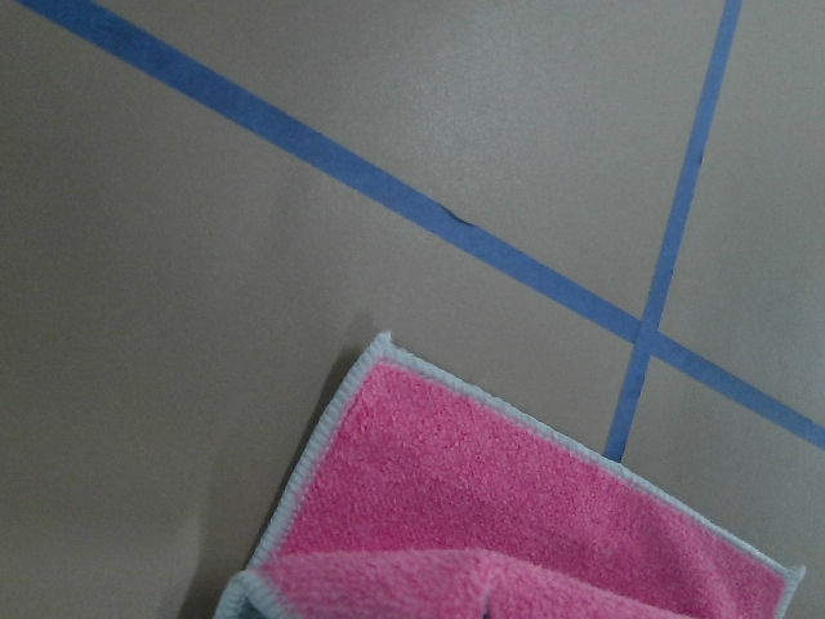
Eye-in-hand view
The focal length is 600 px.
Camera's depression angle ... 63°
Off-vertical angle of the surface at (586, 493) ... 89°
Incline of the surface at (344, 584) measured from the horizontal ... 80°
